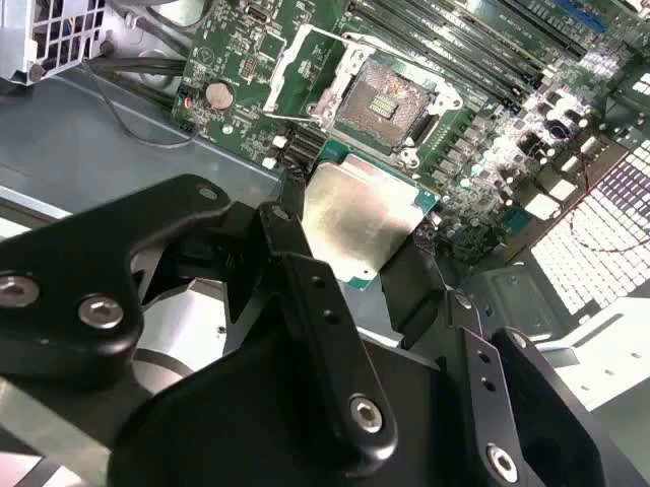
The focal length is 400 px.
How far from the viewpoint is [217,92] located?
0.979ft

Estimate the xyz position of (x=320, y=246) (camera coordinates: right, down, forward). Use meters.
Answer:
(-0.001, 0.002, 0.154)

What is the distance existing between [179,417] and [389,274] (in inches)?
4.17

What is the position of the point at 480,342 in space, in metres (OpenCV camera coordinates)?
(0.039, 0.025, 0.099)

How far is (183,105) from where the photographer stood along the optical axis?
0.308 metres

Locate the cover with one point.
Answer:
(285,76)

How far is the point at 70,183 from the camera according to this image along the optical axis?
229 millimetres

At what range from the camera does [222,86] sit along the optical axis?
296mm

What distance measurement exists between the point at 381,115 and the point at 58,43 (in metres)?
0.217

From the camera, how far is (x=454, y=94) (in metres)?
0.298

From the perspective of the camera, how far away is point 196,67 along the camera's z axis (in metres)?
0.294

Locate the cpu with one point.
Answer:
(361,217)

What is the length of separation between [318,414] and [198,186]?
0.067 meters

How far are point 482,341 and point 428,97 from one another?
0.797 ft

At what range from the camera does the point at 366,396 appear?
67 millimetres

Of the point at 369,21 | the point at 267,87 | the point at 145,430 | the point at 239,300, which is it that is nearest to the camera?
the point at 145,430

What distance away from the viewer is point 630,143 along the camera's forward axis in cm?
28.5

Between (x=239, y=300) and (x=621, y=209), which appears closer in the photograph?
(x=239, y=300)

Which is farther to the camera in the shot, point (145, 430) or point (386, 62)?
point (386, 62)
